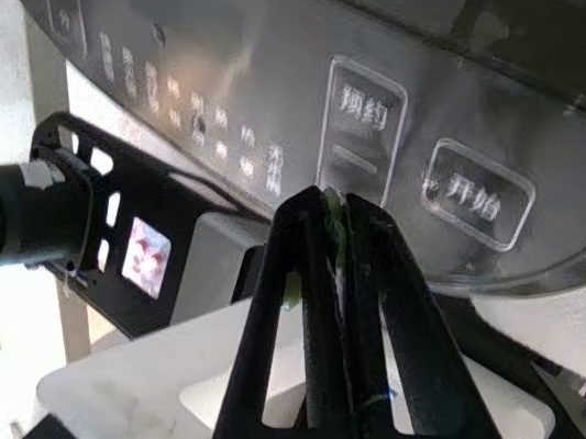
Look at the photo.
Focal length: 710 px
Which of the spot at column 32, row 265 and the spot at column 376, row 9 is at the front, depth-wise? The spot at column 376, row 9.
Determine the distance from the spot at column 233, row 44 to the spot at column 263, row 182. (Unit: centimetres) About 3.7 centimetres.
How far away does the spot at column 233, row 44 sit from the point where this was shot, in centimetres? About 17.1 centimetres.
Camera distance of the spot at column 380, row 41, in centimetres? About 14.1 centimetres.
